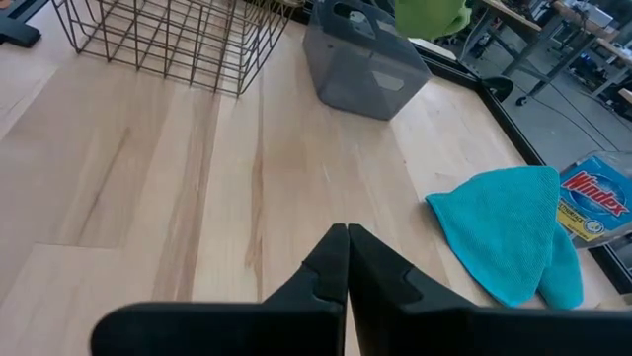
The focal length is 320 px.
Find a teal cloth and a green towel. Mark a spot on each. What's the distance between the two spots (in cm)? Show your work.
Teal cloth: pixel (510, 243), depth ≈ 34.6 cm
Green towel: pixel (429, 19), depth ≈ 32.2 cm
Gap in the image plane ≈ 25.1 cm
Depth gap = 34.6 − 32.2 = 2.4 cm
Total distance = √(gap in the image plane² + depth gap²) = √(25.1² + 2.4²) = 25.2 cm
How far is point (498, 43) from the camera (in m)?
3.50
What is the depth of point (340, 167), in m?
0.35
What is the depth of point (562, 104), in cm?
427.4
